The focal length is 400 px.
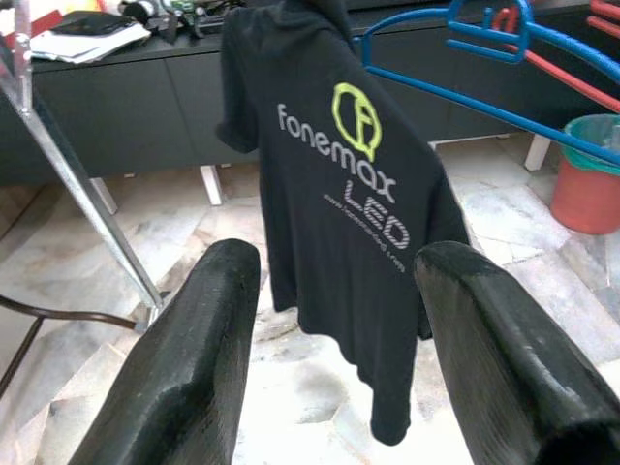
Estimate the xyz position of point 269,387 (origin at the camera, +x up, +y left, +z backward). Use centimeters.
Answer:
(-34.9, 9.4, -87.6)

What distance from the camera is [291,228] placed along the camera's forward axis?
615mm

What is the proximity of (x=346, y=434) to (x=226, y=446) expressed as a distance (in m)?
0.816

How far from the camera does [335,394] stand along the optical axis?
0.850 m

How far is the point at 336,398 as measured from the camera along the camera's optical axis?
84.4cm

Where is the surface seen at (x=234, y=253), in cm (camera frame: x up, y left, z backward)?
(-0.5, 1.7, -8.9)

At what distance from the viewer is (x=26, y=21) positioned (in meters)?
0.398

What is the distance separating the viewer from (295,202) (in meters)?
0.552

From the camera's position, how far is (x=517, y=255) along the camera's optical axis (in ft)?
3.561

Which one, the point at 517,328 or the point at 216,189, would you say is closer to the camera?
the point at 517,328

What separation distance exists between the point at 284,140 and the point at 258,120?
0.074 metres

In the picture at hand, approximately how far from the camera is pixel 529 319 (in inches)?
2.49

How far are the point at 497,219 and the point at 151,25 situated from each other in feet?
3.738

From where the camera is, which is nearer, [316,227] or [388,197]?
[388,197]

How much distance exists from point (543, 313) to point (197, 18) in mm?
1224

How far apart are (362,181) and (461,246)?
29.5 cm

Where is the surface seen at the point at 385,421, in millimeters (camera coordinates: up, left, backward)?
(-266, -101, -543)

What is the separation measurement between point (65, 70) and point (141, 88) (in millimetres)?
178

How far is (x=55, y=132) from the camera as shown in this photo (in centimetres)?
49.4

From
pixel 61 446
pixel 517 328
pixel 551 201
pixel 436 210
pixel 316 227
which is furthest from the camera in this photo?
pixel 551 201

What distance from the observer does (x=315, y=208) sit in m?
0.506

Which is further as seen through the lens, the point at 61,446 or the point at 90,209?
the point at 61,446

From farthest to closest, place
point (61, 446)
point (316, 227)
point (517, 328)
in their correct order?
1. point (61, 446)
2. point (316, 227)
3. point (517, 328)
